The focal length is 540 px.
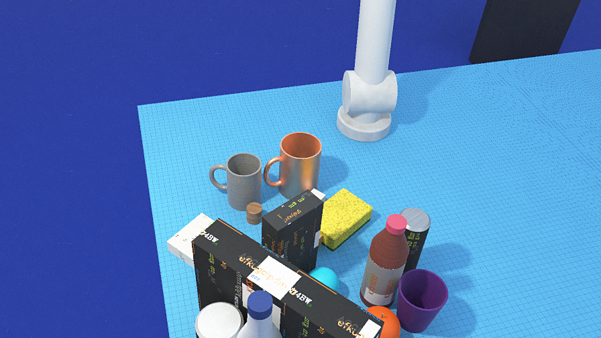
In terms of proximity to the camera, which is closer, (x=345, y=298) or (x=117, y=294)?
(x=345, y=298)

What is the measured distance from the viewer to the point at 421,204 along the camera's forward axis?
1.090m

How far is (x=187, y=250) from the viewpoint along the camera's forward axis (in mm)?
938

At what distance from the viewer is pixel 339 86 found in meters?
1.382

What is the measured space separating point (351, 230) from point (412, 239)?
0.499ft

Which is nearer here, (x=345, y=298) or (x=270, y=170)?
(x=345, y=298)

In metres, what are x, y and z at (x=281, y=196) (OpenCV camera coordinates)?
(-0.038, 0.054, 1.085)

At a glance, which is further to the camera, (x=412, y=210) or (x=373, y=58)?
(x=373, y=58)

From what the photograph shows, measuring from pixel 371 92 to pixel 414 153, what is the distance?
17.2 centimetres

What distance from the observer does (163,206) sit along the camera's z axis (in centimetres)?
104.6

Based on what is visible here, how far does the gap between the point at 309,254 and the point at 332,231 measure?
3.32 inches

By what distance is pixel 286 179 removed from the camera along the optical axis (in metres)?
1.048

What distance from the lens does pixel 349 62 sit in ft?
8.832

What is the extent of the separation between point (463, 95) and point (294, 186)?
58.6 centimetres

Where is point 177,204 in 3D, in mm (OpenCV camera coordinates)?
(-239, 70, 1051)

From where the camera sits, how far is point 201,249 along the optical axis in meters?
0.739

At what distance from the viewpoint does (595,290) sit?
0.962 m
